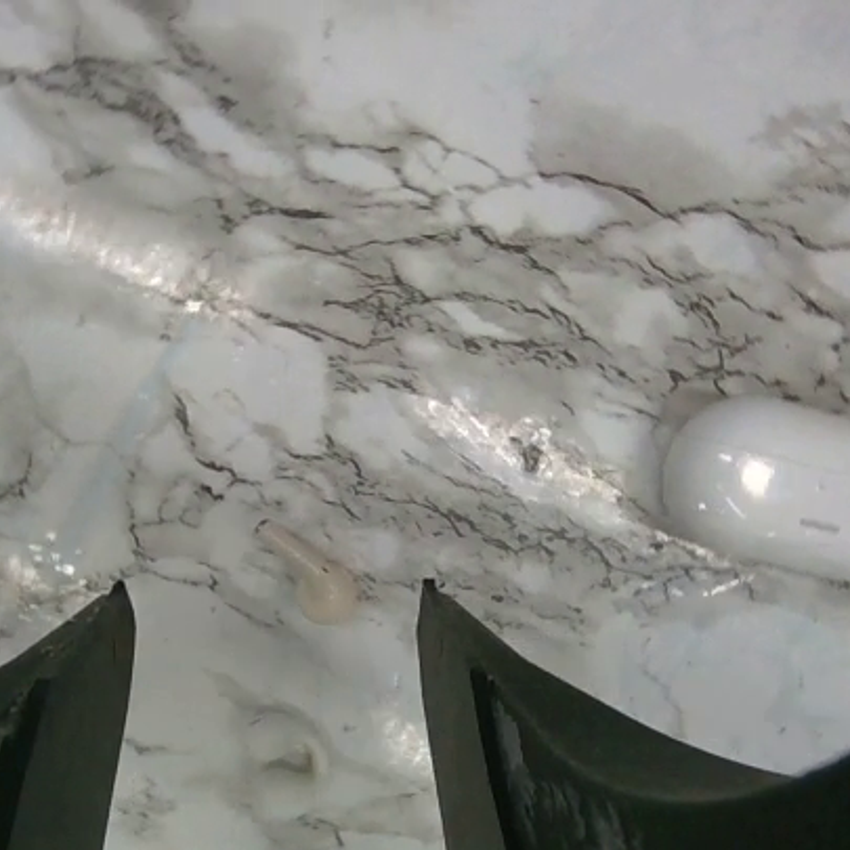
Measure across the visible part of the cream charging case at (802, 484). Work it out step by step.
Physical size ≈ 3.8 cm
Endpoints: (784, 565), (820, 412)
Size in the image = √((820 − 784)² + (565 − 412)²) = 157 px
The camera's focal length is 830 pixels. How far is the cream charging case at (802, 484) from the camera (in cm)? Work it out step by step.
Distance from the camera = focal length × physical size / size in the image = 830 × 3.8 / 157 = 20.1 cm
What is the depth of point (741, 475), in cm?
19.4
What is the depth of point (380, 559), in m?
0.218
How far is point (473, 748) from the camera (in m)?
0.104
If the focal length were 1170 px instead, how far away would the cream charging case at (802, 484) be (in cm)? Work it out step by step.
Distance from the camera = focal length × physical size / size in the image = 1170 × 3.8 / 157 = 28.3 cm
